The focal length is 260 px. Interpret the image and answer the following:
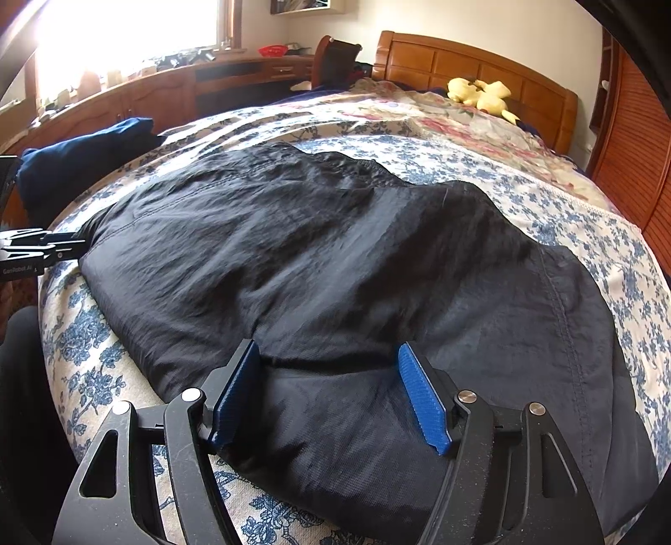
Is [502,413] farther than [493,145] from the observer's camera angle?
No

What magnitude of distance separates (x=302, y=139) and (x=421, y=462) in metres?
0.527

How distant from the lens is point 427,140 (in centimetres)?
54.6

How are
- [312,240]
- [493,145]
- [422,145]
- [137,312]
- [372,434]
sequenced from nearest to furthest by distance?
[372,434], [137,312], [312,240], [422,145], [493,145]

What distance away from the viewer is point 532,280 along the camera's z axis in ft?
0.541

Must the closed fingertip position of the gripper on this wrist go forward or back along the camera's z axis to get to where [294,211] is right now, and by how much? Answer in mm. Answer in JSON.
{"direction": "forward", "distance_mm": 55}

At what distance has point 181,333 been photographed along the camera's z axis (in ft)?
0.364

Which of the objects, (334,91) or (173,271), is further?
(334,91)

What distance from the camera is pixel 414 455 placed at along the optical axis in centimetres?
8.1

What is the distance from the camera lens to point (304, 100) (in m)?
0.894

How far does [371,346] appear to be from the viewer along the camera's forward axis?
11.7 centimetres

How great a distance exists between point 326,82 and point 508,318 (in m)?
1.437

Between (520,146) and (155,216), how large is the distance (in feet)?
4.423

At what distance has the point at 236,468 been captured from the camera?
8.1cm

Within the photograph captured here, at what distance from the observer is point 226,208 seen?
0.598 feet

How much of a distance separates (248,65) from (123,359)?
1.622 meters

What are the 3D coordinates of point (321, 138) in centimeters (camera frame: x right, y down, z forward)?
(-1.5, -28.9, 47.9)

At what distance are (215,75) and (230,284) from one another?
143.4cm

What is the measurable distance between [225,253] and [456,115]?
4.602 ft

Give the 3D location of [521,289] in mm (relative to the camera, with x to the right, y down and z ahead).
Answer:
(147, 8, 157)

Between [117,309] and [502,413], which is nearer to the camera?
[502,413]

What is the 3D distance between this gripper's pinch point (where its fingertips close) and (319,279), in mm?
38

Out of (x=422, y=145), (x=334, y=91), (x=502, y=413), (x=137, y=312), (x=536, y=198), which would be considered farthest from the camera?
(x=334, y=91)

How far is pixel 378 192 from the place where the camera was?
0.702 ft

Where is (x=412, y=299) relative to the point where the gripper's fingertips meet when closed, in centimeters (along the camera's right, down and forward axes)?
(4.6, -2.4, 1.1)

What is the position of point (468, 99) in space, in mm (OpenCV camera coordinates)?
(803, -1025, 1059)

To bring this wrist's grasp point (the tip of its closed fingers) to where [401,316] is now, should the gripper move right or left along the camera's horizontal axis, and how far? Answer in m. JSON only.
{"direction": "right", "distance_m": 0.038}
